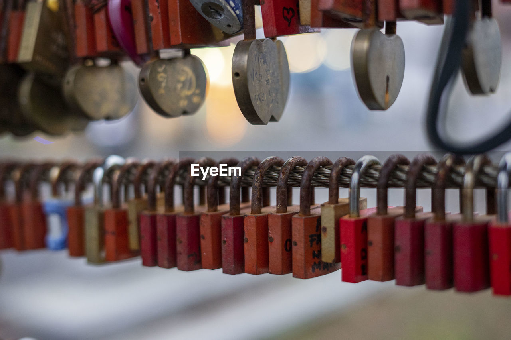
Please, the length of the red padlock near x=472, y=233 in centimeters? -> 6.8 centimeters
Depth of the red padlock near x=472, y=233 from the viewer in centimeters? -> 36.2 centimeters
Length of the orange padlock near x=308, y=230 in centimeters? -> 6.6 centimeters
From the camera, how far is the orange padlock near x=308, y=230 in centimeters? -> 40.4 centimeters
